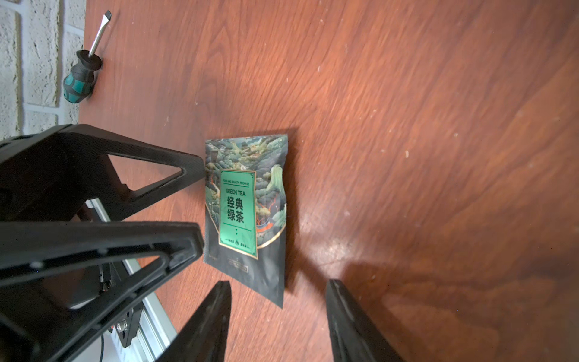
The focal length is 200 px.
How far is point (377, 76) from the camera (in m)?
0.087
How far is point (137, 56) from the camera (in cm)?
22.1
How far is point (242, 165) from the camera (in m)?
0.127
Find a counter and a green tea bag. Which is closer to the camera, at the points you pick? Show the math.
Counter: pixel (407, 157), depth ≈ 8.2 cm
Green tea bag: pixel (248, 213), depth ≈ 12.5 cm
Compare the depths: 8.2 < 12.5
Closer to the camera: counter
